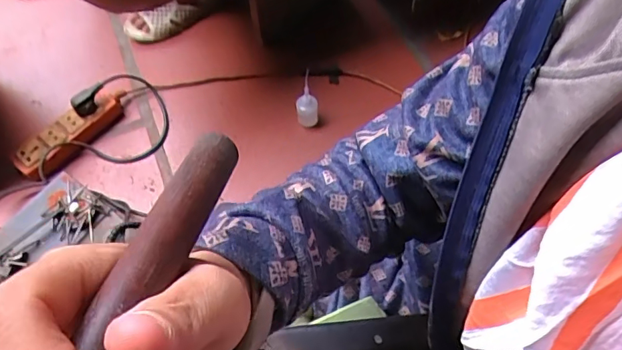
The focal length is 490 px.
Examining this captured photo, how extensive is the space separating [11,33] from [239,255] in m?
0.901

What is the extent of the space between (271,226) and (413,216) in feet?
0.413

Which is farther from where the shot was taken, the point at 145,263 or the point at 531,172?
the point at 531,172

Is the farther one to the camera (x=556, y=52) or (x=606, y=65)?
(x=556, y=52)

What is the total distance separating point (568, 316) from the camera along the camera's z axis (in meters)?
0.239

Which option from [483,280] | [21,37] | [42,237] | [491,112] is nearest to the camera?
[491,112]

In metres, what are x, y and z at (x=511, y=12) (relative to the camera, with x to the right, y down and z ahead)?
(0.106, -0.087, 0.263)

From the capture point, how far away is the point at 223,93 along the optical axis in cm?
83.8

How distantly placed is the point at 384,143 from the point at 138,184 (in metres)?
0.571

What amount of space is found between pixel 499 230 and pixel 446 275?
5.7cm

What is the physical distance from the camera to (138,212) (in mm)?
755

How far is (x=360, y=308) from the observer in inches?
18.12

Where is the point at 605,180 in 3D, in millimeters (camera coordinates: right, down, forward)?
(131, 3, 219)

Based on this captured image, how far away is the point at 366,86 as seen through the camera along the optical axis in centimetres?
88.0

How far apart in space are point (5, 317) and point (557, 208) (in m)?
0.233

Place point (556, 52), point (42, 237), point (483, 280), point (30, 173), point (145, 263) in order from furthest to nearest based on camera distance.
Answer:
point (30, 173) → point (42, 237) → point (483, 280) → point (556, 52) → point (145, 263)

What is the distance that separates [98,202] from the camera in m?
0.697

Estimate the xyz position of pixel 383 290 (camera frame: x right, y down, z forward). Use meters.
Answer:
(0.072, 0.115, 0.493)

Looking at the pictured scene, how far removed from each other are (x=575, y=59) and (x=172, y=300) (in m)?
0.200

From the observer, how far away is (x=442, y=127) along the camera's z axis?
300 mm

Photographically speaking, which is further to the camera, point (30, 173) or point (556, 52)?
point (30, 173)

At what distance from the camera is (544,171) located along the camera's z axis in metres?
0.237

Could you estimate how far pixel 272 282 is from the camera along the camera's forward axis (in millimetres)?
222
